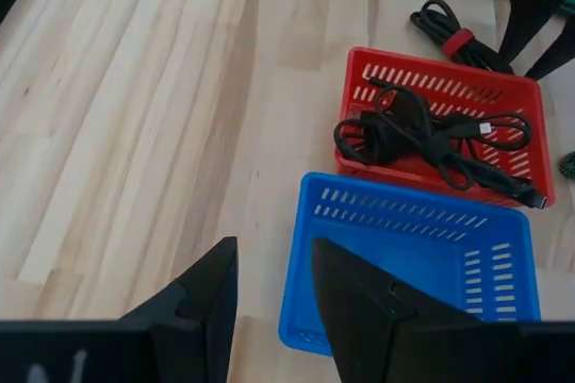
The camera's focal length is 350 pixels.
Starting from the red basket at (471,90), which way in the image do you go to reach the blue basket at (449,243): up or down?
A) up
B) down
B
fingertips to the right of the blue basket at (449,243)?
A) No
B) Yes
A
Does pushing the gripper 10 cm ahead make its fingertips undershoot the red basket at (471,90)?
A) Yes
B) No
A
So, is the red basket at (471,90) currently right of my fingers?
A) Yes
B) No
A
